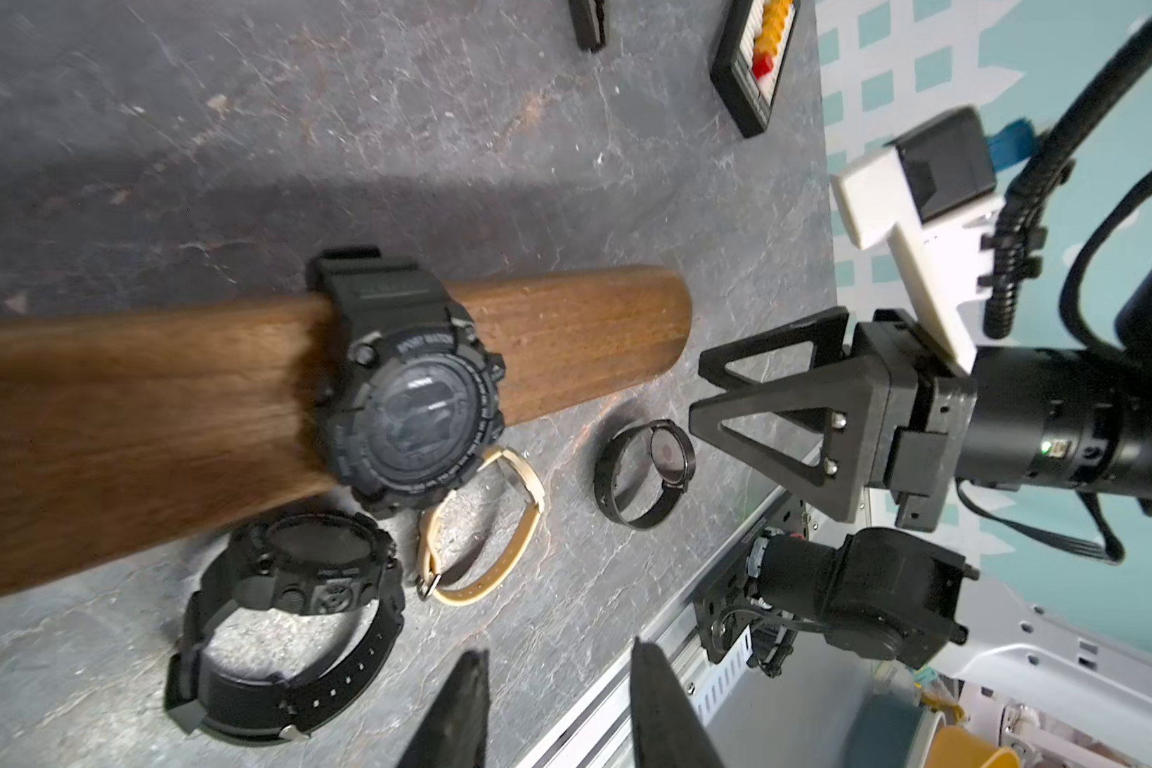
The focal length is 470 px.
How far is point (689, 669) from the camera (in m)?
0.385
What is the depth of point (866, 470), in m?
0.197
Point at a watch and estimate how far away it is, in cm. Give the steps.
Position in the image: (408, 405)
Edge pixels: (402, 258), (416, 508)
Apparent size = √((416 - 402)² + (508 - 258)²) = 250 px
Real size ≈ 6.6 cm
Distance = focal length × real size / apparent size = 470 × 6.6 / 250 = 12.4 cm
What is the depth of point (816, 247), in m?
0.521
